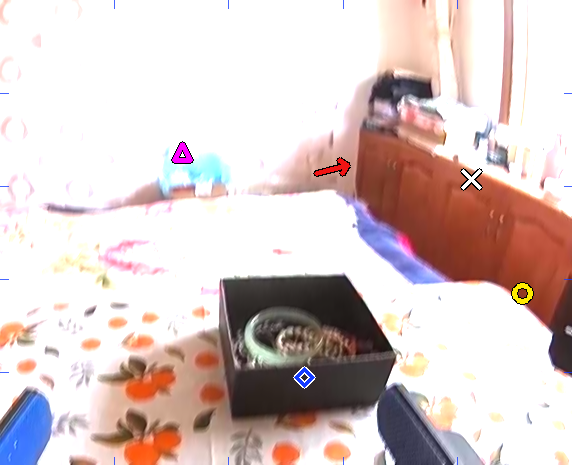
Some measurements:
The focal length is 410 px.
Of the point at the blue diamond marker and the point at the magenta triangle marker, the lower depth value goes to the point at the blue diamond marker.
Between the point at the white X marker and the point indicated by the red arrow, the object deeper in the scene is the point indicated by the red arrow.
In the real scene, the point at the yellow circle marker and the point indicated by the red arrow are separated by 134 centimetres, point to point.
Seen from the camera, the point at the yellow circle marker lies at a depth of 136 centimetres.
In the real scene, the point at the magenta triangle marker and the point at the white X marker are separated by 144 centimetres, point to point.
